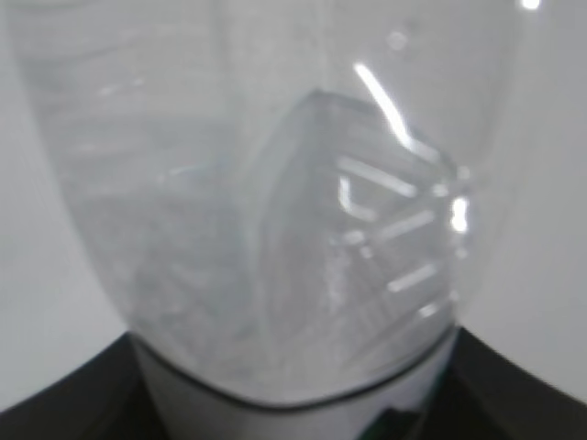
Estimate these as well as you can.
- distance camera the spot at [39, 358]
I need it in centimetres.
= 27.8
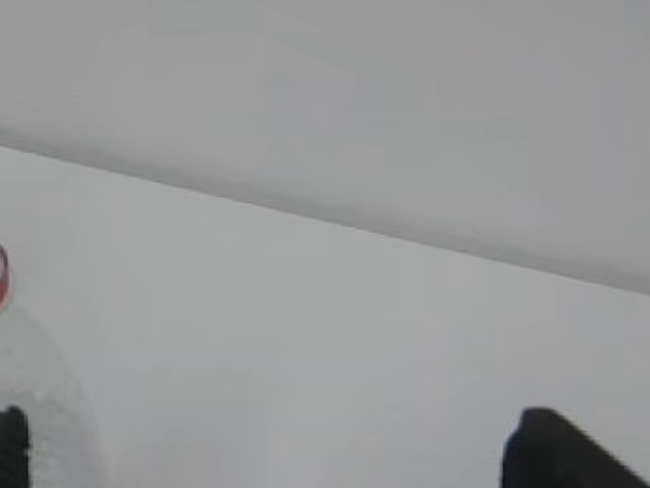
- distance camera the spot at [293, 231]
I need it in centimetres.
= 56.0
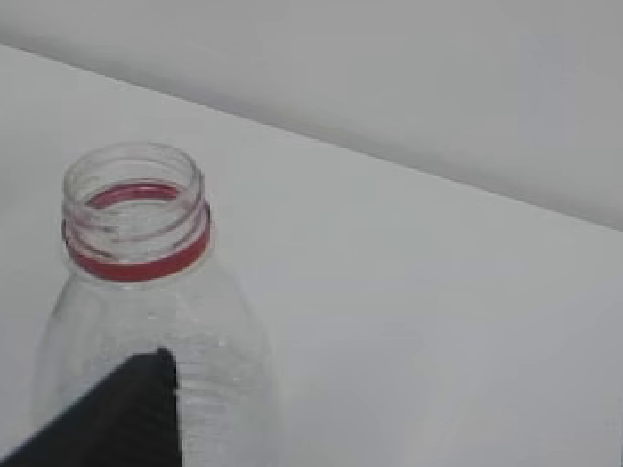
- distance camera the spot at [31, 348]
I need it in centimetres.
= 45.8
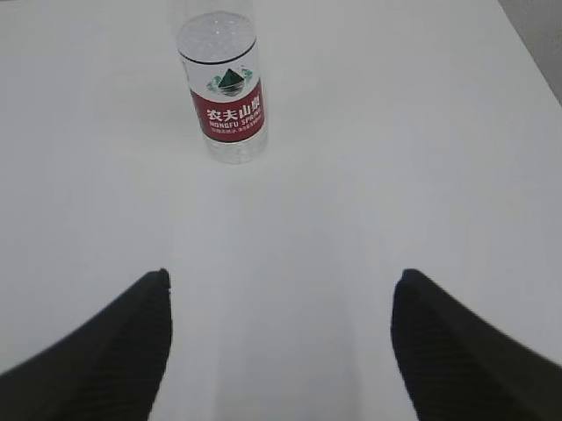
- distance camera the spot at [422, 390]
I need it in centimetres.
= 9.9
